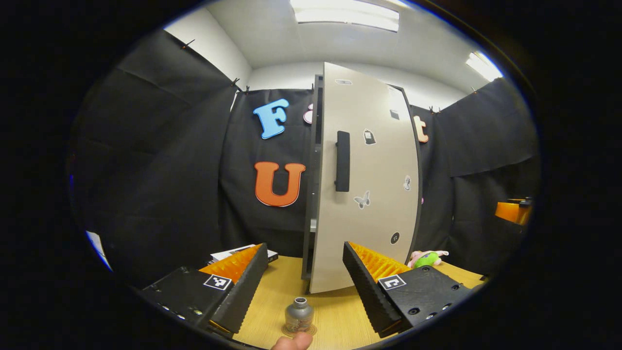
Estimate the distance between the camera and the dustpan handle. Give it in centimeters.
I'd need a view that shows the dustpan handle, and this one doesn't.
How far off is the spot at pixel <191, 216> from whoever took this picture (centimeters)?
~63.8 cm.
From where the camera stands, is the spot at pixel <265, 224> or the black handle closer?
The black handle.
